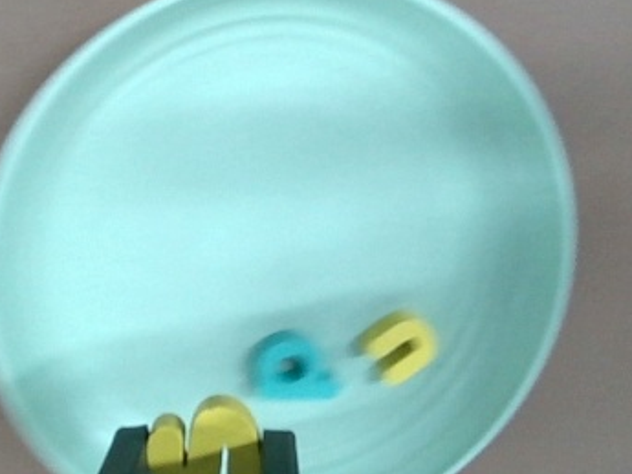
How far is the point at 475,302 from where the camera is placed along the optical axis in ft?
0.899

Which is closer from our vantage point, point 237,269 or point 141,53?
point 141,53

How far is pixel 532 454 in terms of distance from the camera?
31.1 centimetres

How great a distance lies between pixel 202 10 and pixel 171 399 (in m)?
0.137

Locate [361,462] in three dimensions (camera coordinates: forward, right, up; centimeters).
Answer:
(27.7, 1.7, -8.6)

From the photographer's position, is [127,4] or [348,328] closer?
[127,4]

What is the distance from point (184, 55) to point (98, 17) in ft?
0.100

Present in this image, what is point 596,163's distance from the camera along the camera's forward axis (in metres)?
0.280

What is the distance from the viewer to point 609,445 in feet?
1.049

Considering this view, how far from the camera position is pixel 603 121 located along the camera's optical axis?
0.276m

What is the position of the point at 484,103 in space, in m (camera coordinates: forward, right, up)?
(0.245, 0.057, 0.046)

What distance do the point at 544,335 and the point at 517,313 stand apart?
12 millimetres

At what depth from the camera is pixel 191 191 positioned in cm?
23.8

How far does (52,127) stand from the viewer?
20.8 cm

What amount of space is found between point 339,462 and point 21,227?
5.83 inches

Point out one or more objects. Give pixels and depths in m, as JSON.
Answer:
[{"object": "green plate", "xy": [270, 141], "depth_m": 0.241}]

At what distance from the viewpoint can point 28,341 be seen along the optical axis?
22.6 centimetres

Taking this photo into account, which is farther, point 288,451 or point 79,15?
point 79,15
